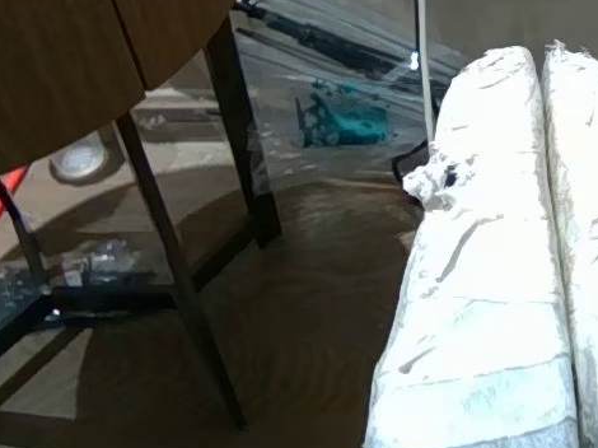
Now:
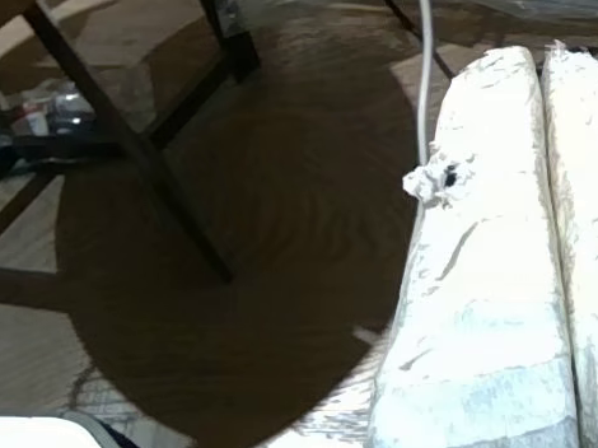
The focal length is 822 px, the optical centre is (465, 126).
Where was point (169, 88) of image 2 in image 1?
[196, 251]
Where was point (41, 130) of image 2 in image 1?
[77, 284]
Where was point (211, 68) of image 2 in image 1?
[236, 232]
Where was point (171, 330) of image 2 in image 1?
out of view
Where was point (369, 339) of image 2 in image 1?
out of view
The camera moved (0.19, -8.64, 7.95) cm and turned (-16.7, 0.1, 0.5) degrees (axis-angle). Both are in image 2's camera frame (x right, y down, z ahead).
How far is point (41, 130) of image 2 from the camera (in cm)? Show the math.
In image 1: (77, 284)
Lens distortion: small
Without the rotation = (77, 284) rotated by (16.7, -0.1, -0.5) degrees = (81, 46)
Disparity in y = 46 - 130 = -84 px
Pixels from centre = 46 - 126 = -80 px
Depth = (focal length * move down - pixels from centre * move ahead) / disparity = (822 * (-8.64) - (-80) * 7.95) / (-84) = (-7102.08 - (-636)) / (-84) = -6466.08 / (-84) = 77.0 cm
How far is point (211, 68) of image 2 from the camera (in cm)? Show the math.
In image 1: (236, 232)
Lens distortion: small
Without the rotation = (236, 232) rotated by (16.7, -0.1, -0.5) degrees = (233, -7)
Disparity in y = -7 - 68 = -75 px
Pixels from centre = -7 - 126 = -133 px
Depth = (focal length * move down - pixels from centre * move ahead) / disparity = (822 * (-8.64) - (-133) * 7.95) / (-75) = (-7102.08 - (-1057.35)) / (-75) = -6044.73 / (-75) = 80.6 cm
